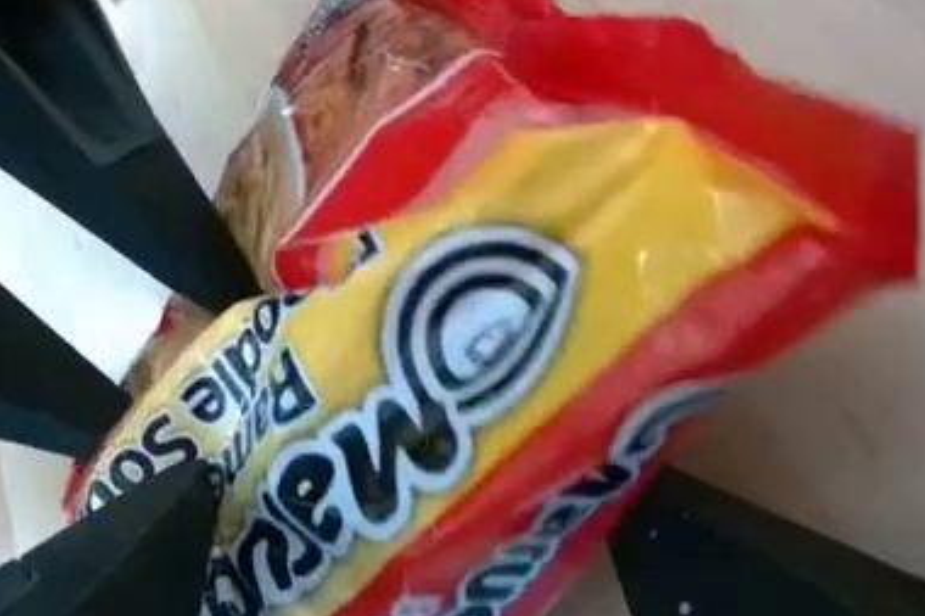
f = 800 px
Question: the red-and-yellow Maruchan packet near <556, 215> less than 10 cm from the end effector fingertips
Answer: Yes.

